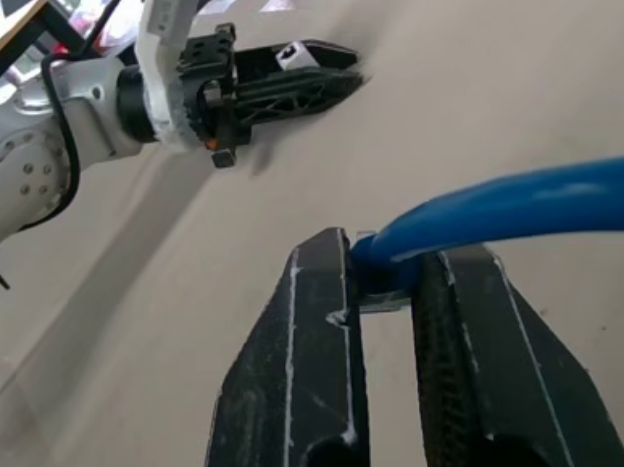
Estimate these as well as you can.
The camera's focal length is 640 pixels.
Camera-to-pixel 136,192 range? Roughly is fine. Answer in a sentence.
From the look of it, pixel 136,192 is 44 centimetres from the camera.
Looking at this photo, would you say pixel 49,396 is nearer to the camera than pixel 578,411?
no
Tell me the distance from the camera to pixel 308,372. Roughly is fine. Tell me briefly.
The camera's distance to pixel 308,372 comes out to 6 centimetres.
